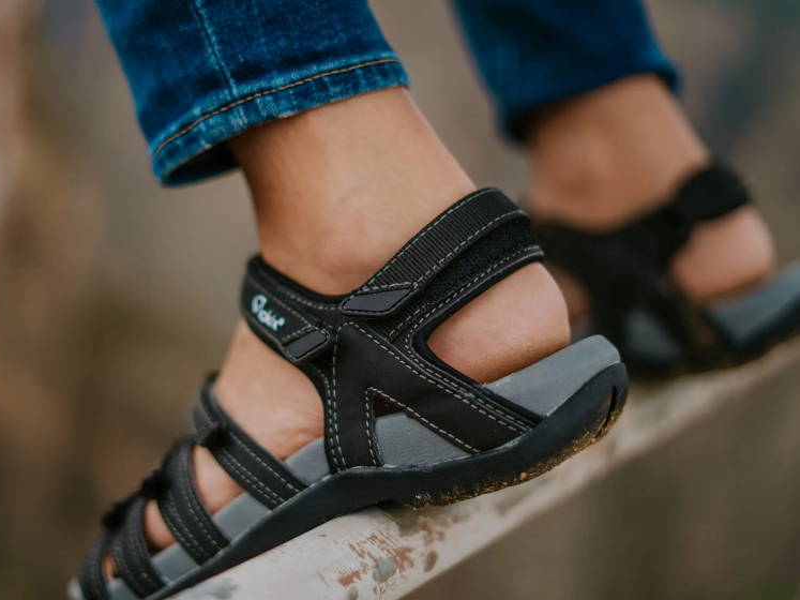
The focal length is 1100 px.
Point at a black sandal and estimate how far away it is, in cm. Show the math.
Location: (365, 413)
Edges: (70, 588), (605, 340)
Size in the image = sqrt((605 - 70)^2 + (588 - 340)^2) = 590 px
Real size: about 24.5 cm
Distance from the camera = focal length * real size / size in the image = 1100 * 24.5 / 590 = 45.7 cm
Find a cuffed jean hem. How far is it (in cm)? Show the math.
Location: (261, 108)
Edges: (154, 164), (396, 59)
Size in the image = sqrt((396 - 154)^2 + (164 - 59)^2) = 264 px
Real size: about 10.6 cm
Distance from the camera = focal length * real size / size in the image = 1100 * 10.6 / 264 = 44.2 cm
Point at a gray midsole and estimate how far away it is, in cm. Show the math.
Location: (398, 448)
Edges: (73, 598), (613, 349)
Size in the image = sqrt((613 - 73)^2 + (598 - 349)^2) = 595 px
Real size: about 24.4 cm
Distance from the camera = focal length * real size / size in the image = 1100 * 24.4 / 595 = 45.1 cm
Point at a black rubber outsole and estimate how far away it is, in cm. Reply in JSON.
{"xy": [421, 483], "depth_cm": 45.4}
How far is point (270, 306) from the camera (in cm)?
48.4
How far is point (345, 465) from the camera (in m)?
0.47
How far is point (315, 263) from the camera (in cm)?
47.0
